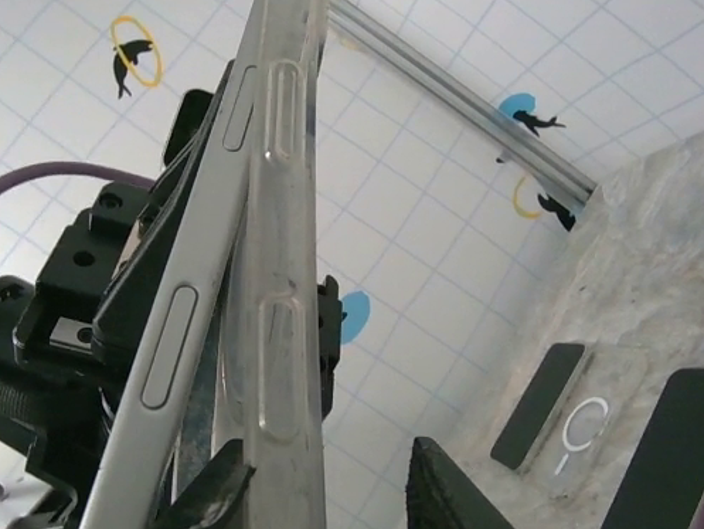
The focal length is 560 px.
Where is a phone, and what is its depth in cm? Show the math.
Location: (521, 436)
Opposite edges: (506, 464), (575, 344)
Size in the image = √((575 - 506)² + (464 - 344)²) = 138 px
Physical size ≈ 14.3 cm
Distance = focal length × physical size / size in the image = 560 × 14.3 / 138 = 58.0 cm
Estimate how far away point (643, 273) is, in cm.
56.3
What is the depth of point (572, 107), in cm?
75.0
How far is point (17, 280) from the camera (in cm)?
25.6
